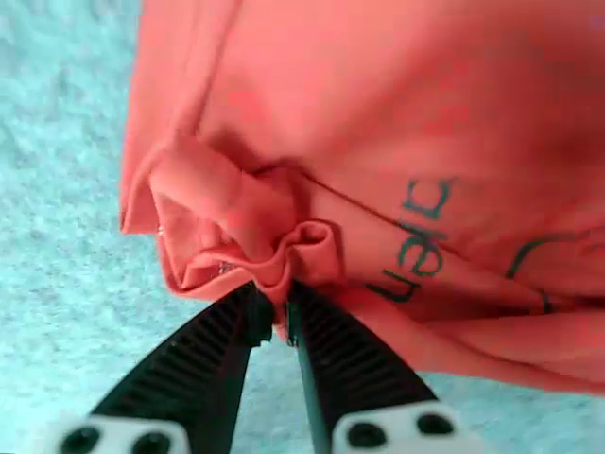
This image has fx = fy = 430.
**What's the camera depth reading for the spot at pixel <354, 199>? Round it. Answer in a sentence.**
The spot at pixel <354, 199> lies at roughly 5 inches from the camera.

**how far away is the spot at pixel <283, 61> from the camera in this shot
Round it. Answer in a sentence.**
The estimated depth of the spot at pixel <283, 61> from the camera is 4 inches.

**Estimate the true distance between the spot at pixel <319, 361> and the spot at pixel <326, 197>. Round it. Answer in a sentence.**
In the real scene, the spot at pixel <319, 361> and the spot at pixel <326, 197> are separated by 2 inches, point to point.

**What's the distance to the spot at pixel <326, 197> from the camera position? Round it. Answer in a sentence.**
From the look of it, the spot at pixel <326, 197> is 5 inches from the camera.

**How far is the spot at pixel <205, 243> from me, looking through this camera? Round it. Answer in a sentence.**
The image puts the spot at pixel <205, 243> at a depth of 5 inches.

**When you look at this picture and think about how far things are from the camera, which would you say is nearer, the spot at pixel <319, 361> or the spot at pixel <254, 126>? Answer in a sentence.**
Comparing how far the spot at pixel <319, 361> and the spot at pixel <254, 126> are from the camera, the nearer is the spot at pixel <319, 361>.

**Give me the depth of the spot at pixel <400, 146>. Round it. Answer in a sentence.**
Relative to the camera, the spot at pixel <400, 146> sits at a depth of 5 inches.

